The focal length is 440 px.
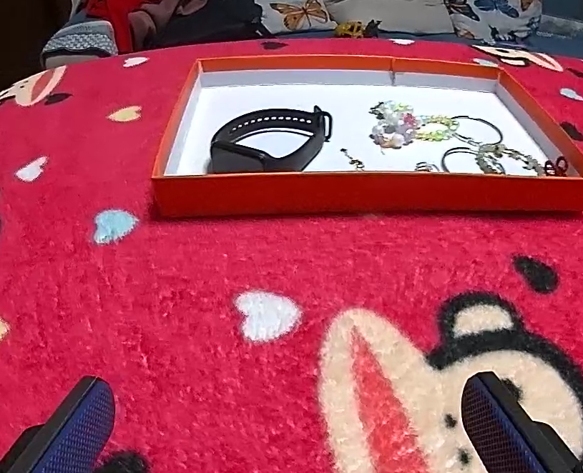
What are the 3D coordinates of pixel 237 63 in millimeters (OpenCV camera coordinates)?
(-50, -160, 385)

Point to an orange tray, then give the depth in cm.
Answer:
[371,195], 25.7 cm

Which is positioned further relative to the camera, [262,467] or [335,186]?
[335,186]

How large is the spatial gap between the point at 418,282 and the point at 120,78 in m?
0.392

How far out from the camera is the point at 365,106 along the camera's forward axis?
0.366 metres

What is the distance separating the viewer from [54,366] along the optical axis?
18.7 centimetres

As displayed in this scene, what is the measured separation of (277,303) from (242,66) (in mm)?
258

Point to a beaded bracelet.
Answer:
(403,123)

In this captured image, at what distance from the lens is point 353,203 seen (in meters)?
0.261

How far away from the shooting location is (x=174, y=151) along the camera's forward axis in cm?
29.7

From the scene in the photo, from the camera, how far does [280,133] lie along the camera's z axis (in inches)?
13.05

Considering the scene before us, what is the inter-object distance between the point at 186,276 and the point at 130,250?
43 mm

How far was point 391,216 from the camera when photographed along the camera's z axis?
0.265 metres

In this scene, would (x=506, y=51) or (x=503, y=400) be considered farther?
(x=506, y=51)

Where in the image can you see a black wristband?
(271,141)

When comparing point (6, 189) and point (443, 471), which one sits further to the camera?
point (6, 189)

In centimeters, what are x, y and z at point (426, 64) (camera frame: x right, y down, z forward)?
(12.9, -16.5, 38.7)

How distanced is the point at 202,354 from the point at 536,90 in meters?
0.455

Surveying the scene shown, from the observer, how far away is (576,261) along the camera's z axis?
241 mm

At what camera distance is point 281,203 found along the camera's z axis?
0.852ft

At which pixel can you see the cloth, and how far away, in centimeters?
[214, 313], 21.3 centimeters
